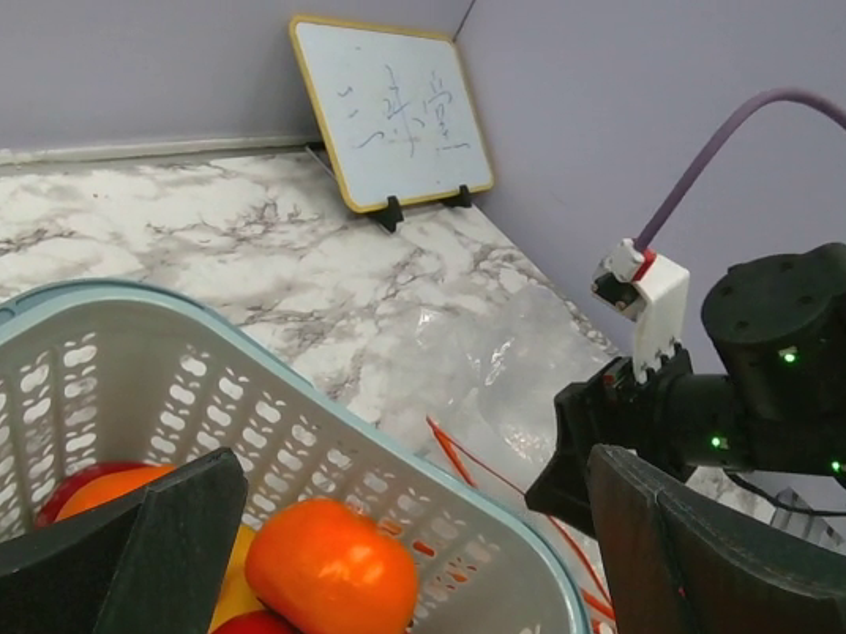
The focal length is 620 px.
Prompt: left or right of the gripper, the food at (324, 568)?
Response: left

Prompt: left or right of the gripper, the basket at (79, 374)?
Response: left

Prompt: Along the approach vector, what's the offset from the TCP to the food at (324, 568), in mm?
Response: ~34mm

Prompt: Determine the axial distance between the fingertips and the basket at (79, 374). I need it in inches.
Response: ~4.4in

